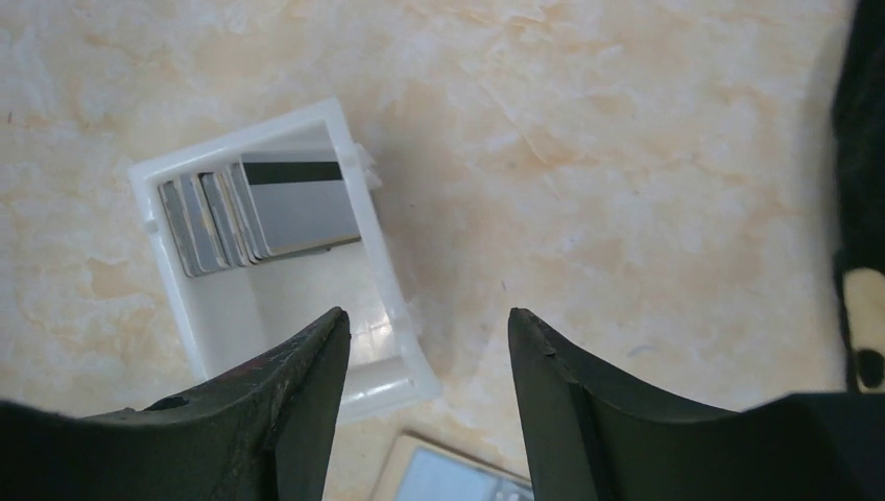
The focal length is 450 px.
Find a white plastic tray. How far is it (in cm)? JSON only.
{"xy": [241, 308], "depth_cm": 30.1}
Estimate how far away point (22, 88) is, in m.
0.317
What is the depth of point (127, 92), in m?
0.315
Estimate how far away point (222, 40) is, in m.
0.314
